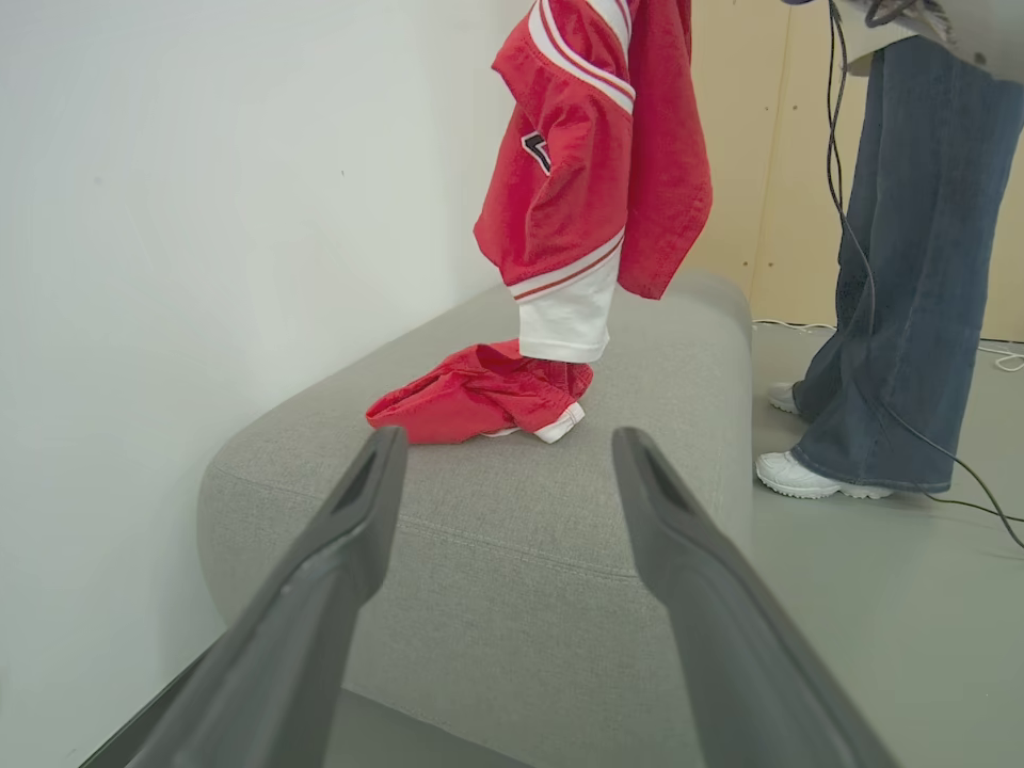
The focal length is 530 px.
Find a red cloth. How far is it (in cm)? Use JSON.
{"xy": [493, 390], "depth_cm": 47.1}
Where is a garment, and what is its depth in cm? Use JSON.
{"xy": [943, 113], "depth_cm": 70.7}
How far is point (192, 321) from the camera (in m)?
0.55
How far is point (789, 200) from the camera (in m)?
1.76
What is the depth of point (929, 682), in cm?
60.7
